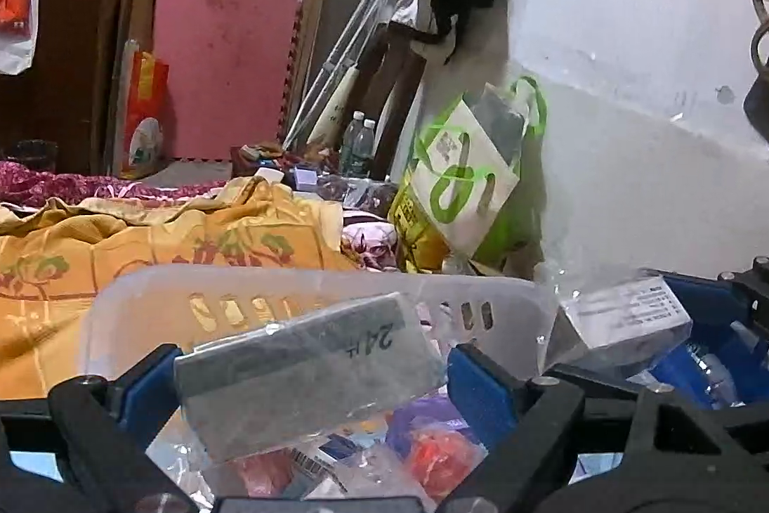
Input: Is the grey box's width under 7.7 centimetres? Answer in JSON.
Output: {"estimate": true}
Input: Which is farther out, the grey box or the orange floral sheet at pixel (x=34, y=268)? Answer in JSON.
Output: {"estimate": "orange floral sheet"}
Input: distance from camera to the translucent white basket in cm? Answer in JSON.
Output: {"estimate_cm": 24}
